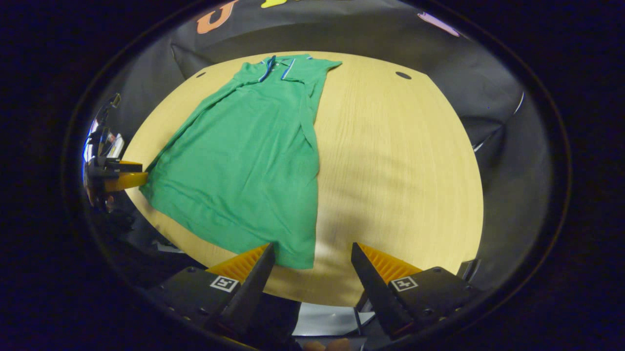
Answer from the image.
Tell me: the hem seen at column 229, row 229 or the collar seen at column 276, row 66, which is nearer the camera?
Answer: That's the hem.
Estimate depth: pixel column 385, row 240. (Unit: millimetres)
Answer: 156 mm, roughly.
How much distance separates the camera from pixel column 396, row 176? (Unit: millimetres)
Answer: 186 mm.
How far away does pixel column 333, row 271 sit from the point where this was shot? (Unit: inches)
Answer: I'd estimate 5.7 in.
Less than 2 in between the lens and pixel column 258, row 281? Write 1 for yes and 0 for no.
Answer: 0
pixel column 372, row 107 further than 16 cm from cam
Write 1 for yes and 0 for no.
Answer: 1
